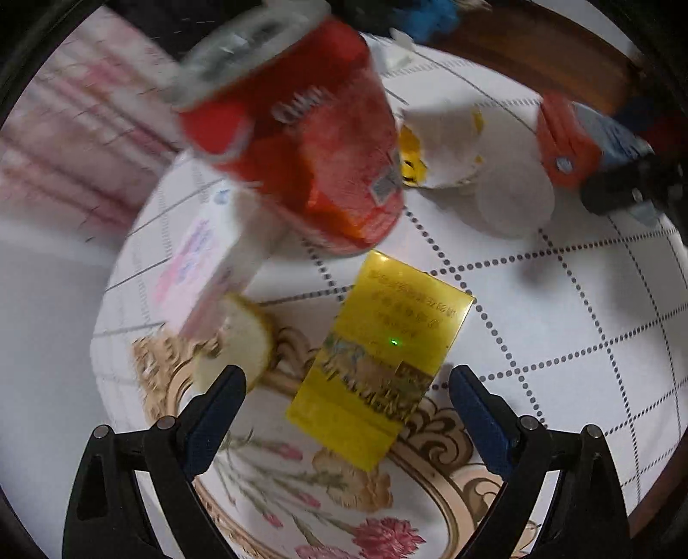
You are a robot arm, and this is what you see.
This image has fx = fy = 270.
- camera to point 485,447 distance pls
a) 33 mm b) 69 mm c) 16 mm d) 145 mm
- b
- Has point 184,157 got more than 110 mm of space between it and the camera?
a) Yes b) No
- a
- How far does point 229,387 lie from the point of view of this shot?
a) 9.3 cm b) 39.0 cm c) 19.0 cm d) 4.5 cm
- a
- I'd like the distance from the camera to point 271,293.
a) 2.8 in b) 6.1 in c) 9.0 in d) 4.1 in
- b
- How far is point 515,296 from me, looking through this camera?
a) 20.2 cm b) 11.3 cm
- b
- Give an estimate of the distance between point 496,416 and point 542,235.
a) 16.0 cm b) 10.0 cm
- b
